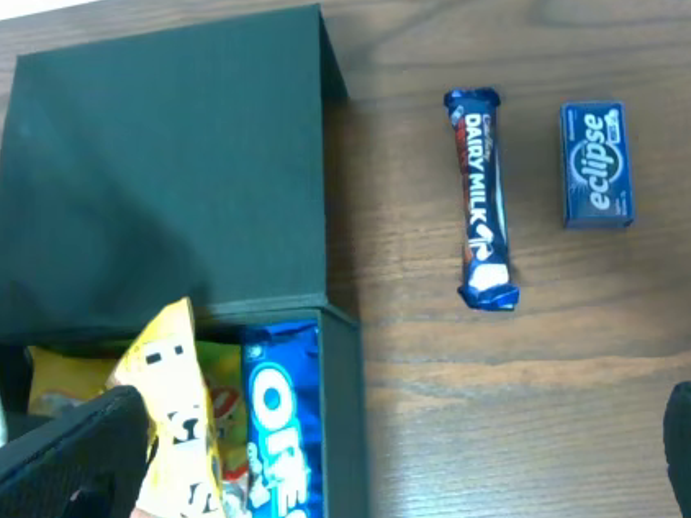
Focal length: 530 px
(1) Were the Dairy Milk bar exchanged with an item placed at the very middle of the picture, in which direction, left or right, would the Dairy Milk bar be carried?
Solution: left
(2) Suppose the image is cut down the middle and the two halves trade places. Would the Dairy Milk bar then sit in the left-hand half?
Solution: yes
